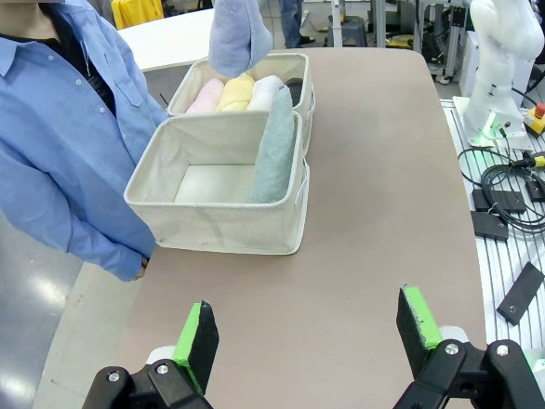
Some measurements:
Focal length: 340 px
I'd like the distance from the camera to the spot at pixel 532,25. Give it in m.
0.538m from the camera.
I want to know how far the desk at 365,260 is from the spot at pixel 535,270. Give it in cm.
My estimate is 44.2cm.
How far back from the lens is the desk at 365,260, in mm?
It's 542mm away.
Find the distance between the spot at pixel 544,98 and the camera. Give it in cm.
The depth is 199.7cm.
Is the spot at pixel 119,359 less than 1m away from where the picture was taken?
Yep.
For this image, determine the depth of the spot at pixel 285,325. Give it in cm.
About 49.7cm.
